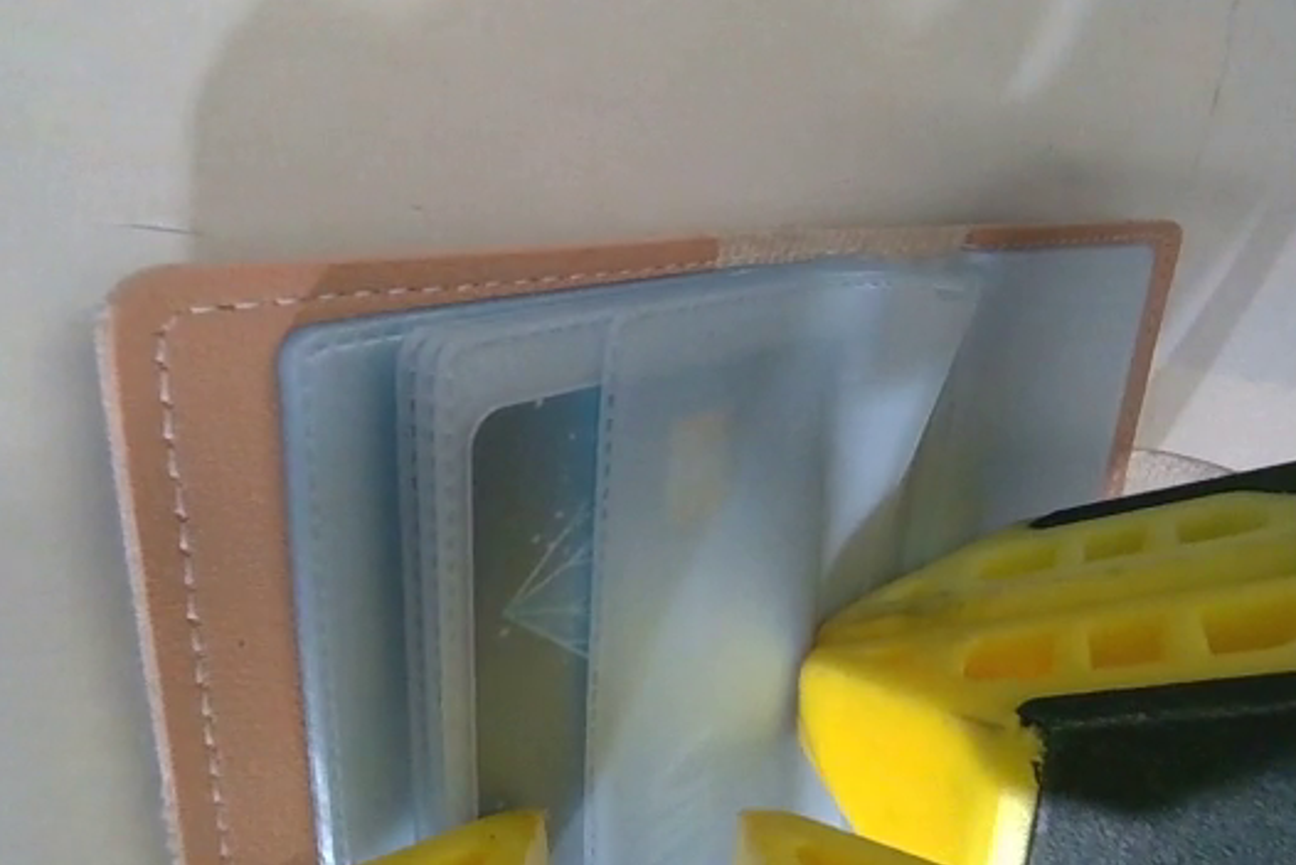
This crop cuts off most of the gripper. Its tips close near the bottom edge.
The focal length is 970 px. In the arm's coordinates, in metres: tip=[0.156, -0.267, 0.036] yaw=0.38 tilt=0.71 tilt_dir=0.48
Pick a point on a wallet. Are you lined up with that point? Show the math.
Wallet: pixel (494, 531)
Spot straight below the gripper: (570, 801)
Gap right in the image ≈ -0.007 m
Gap up in the image ≈ 0.033 m
Image right, in the arm's axes = (cos(yaw), sin(yaw)) = (cos(0.38), sin(0.38)) = (0.929, 0.371)
Image up, in the arm's axes = (-sin(yaw), cos(yaw)) = (-0.371, 0.929)
Move = gap right * image right + gap up * image up = -0.007 * (0.929, 0.371) + 0.033 * (-0.371, 0.929) = (-0.019, 0.028) m
Target = tip + move = (0.156, -0.267) + (-0.019, 0.028) = (0.137, -0.239) m
Distance to move = sqrt((-0.019)^2 + 0.028^2) = 0.034 m
Lined up (within 0.02 m)? 0.034 >= 0.02, so no
